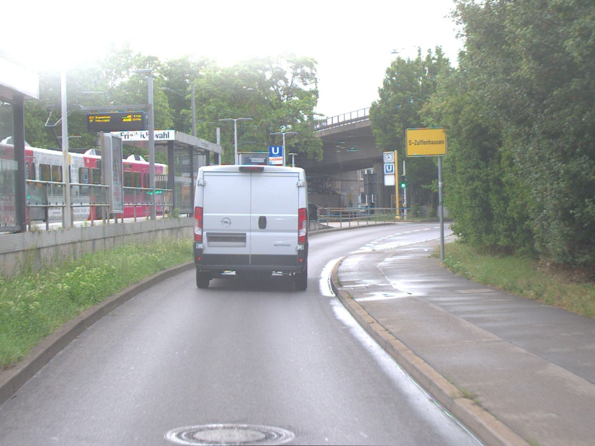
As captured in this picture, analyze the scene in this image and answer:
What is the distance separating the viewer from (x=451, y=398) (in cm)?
962

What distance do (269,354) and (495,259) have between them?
12350 millimetres

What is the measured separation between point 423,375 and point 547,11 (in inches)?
357

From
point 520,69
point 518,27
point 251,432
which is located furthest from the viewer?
point 520,69

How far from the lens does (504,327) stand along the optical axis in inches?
563

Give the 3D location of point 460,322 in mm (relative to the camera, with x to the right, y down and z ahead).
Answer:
(1909, 1155, 14984)

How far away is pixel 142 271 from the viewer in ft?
74.2

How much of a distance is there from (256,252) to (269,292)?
90cm

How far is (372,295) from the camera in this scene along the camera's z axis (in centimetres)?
1971

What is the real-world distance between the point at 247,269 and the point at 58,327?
8.78 m

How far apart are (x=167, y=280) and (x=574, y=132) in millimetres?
8975

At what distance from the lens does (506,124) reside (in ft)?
84.5

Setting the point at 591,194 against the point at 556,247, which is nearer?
the point at 591,194

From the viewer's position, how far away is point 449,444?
8193mm

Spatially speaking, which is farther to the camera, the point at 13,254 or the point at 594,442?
the point at 13,254

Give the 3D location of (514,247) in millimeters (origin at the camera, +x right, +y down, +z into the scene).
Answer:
(4449, 505, 26169)

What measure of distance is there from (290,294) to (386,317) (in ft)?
19.3

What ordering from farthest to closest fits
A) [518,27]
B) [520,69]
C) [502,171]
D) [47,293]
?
1. [502,171]
2. [520,69]
3. [518,27]
4. [47,293]

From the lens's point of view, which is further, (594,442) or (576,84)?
(576,84)

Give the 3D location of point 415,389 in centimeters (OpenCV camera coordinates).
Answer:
(100, 140, 1085)

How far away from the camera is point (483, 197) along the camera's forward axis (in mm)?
26734

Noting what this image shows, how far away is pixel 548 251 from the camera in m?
21.6

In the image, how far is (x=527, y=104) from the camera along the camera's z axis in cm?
2010
